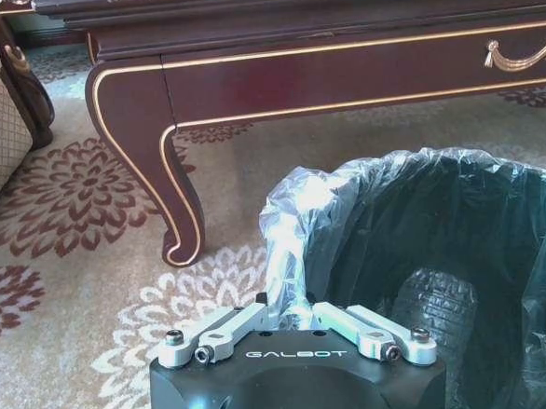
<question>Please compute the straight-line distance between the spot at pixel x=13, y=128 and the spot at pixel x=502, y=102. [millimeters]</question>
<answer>1605</answer>
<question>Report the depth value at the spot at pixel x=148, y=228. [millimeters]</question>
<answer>880</answer>
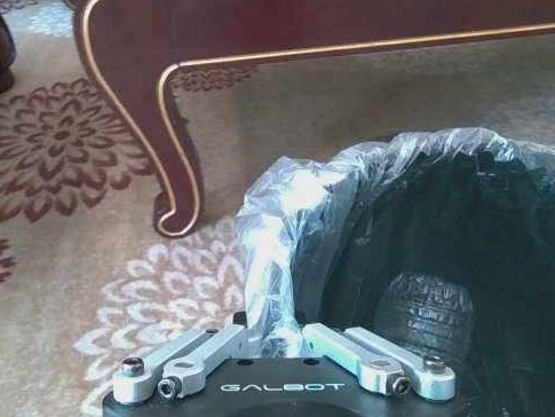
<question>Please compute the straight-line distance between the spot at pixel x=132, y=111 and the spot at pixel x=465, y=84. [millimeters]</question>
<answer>904</answer>
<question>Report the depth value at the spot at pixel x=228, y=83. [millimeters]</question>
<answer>1227</answer>
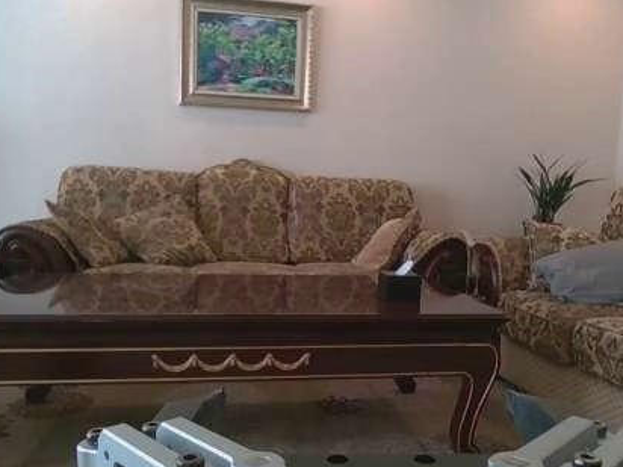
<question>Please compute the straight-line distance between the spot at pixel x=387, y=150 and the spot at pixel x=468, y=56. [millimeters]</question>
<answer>833</answer>
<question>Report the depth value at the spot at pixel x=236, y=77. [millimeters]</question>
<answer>3774</answer>
